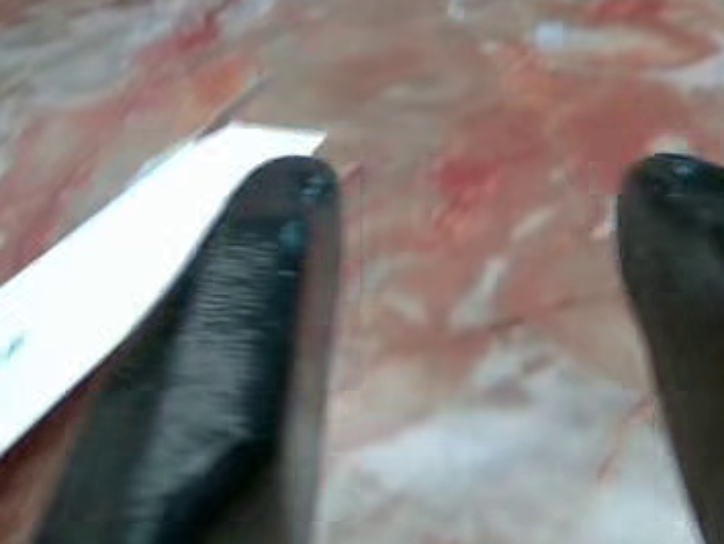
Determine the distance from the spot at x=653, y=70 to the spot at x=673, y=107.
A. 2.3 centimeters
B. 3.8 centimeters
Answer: B. 3.8 centimeters
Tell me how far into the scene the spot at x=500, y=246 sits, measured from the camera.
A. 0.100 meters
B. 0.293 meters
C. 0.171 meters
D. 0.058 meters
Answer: B. 0.293 meters
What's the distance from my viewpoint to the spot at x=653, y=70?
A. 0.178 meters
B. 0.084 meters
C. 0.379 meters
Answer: C. 0.379 meters
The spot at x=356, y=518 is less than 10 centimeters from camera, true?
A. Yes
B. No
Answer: B. No
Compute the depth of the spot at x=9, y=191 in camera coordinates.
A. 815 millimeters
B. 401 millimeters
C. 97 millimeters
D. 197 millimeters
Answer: B. 401 millimeters
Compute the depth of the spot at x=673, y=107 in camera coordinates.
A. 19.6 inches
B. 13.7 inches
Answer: B. 13.7 inches
